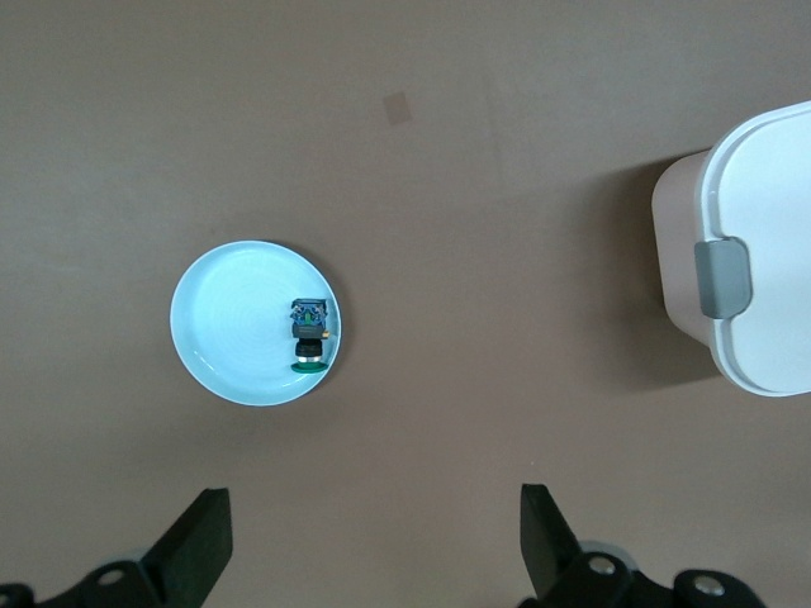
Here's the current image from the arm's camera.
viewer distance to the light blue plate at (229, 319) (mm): 545
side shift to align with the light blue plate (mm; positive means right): -190
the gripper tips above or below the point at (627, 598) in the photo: above
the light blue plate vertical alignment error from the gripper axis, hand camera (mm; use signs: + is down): -17
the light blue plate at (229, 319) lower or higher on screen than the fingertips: higher
